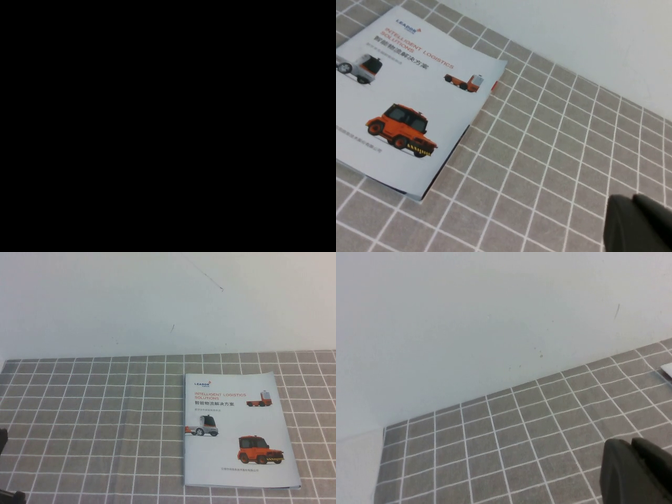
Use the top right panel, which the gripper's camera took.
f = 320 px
Say the depth of the spot at (371, 52).
=> Approx. 46.3 cm
Say the depth of the spot at (465, 241).
=> Approx. 35.0 cm
Say the depth of the book at (404, 99).
=> Approx. 43.5 cm
Say the depth of the spot at (564, 162).
=> Approx. 47.1 cm
Say the depth of the spot at (597, 63).
=> Approx. 58.7 cm
Say the depth of the spot at (511, 93).
=> Approx. 52.1 cm
Under 29 cm from the camera, the spot at (392, 72)? Return a boolean.
=> False
Does the spot at (473, 220) fall at a range of less than 20 cm from the camera? Return a boolean.
=> False
